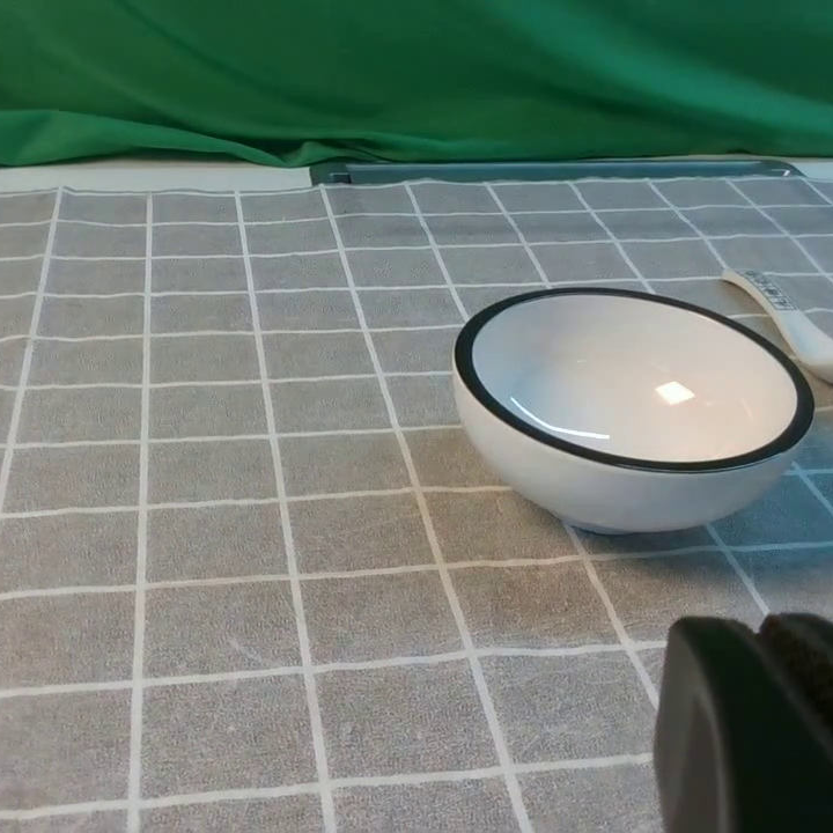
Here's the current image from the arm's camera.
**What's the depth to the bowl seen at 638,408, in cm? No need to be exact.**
The camera is 37 centimeters from the bowl seen at 638,408.

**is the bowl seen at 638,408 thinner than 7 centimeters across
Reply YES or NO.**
NO

